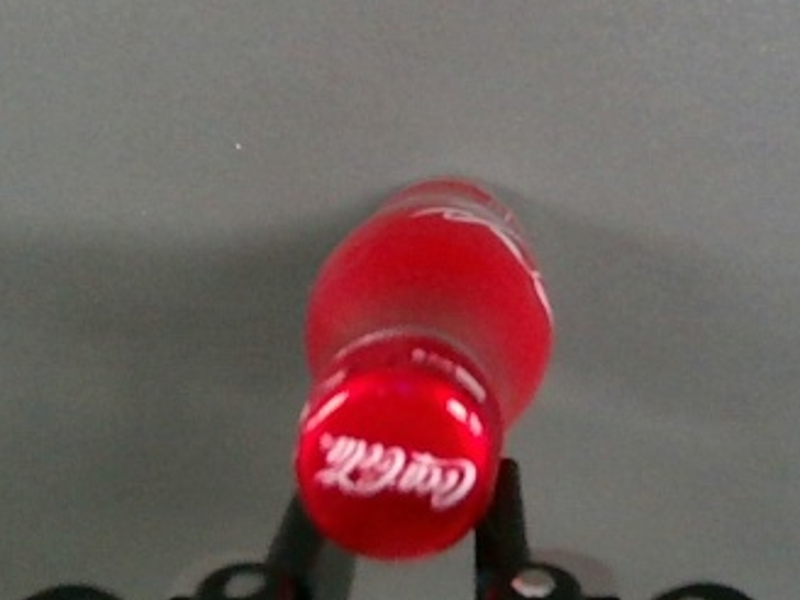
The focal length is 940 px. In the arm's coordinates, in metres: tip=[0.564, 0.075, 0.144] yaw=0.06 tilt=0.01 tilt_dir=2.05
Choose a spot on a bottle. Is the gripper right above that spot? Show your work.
Bottle: pixel (415, 437)
Spot straight below the gripper: (432, 295)
Gap right in the image ~ 0.005 m
Gap up in the image ~ 0.024 m, after correcting for the viewing angle (in raw pixels, the point is below the landing spot)
Image right, in the arm's axes = (cos(yaw), sin(yaw)) = (cos(0.06), sin(0.06)) = (0.998, 0.060)
Image up, in the arm's axes = (-sin(yaw), cos(yaw)) = (-0.060, 0.998)
Move = gap right * image right + gap up * image up = 0.005 * (0.998, 0.060) + 0.024 * (-0.060, 0.998) = (0.004, 0.024) m
Target = tip + move = (0.564, 0.075) + (0.004, 0.024) = (0.568, 0.099) m
Distance to move = sqrt(0.004**2 + 0.024**2) = 0.024 m
Lined up (within 0.02 m)? 0.024 >= 0.02, so no
